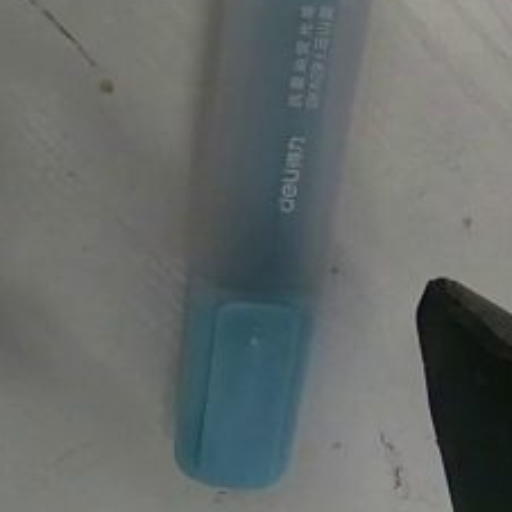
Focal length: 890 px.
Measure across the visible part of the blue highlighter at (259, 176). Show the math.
True size ≈ 2.5 cm
Edges: (200, 167), (337, 188)
Apparent size = √((337 - 200)² + (188 - 167)²) = 139 px
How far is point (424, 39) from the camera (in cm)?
15.6
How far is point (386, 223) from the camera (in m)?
0.170
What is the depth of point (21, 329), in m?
0.178
